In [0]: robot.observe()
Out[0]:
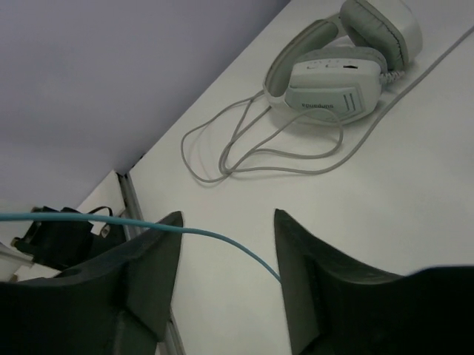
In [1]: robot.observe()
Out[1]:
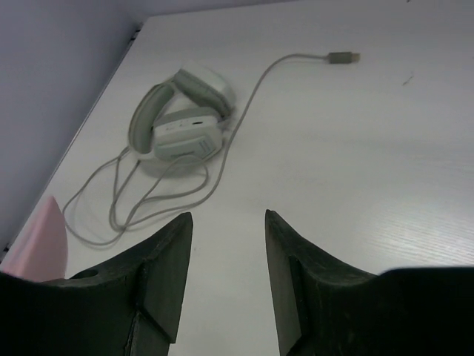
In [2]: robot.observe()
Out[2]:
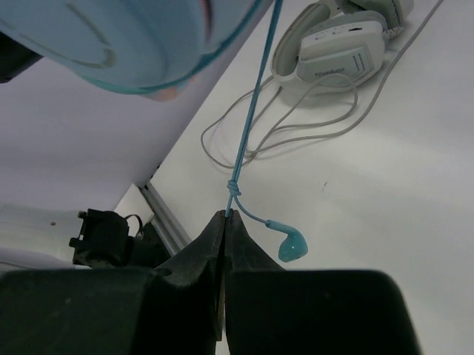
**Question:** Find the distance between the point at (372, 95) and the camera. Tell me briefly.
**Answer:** Depth: 37.5 cm.

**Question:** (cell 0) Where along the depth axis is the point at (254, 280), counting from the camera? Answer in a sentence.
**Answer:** I'd estimate 33.1 cm.

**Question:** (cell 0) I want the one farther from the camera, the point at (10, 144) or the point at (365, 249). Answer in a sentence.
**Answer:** The point at (10, 144) is deeper.

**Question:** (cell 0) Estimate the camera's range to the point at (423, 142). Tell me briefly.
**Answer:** Close to 29.6 cm.

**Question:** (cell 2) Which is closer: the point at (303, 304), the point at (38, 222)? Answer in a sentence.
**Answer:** It looks like the point at (303, 304) is nearer.

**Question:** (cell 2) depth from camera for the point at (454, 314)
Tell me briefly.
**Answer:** Maybe 22.7 cm.

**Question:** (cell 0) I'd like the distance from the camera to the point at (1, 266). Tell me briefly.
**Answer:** Roughly 73.7 cm.

